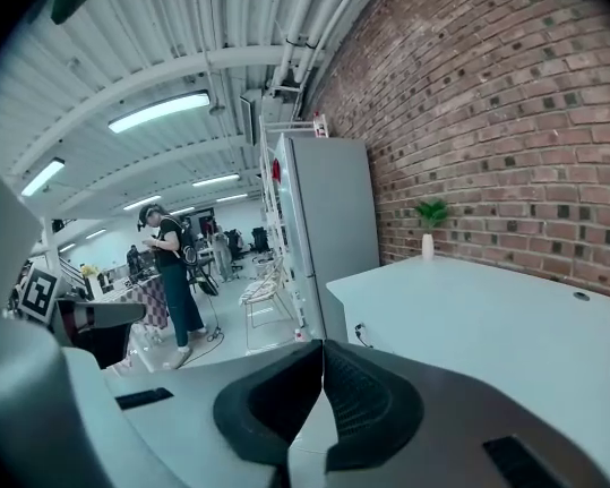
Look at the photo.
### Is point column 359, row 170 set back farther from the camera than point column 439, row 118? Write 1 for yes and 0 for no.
1

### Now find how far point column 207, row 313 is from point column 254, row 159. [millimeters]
around 3571 mm

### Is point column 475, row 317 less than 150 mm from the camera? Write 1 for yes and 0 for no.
0

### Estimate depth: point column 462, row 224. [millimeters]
around 576 mm

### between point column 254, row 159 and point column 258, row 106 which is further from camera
point column 254, row 159

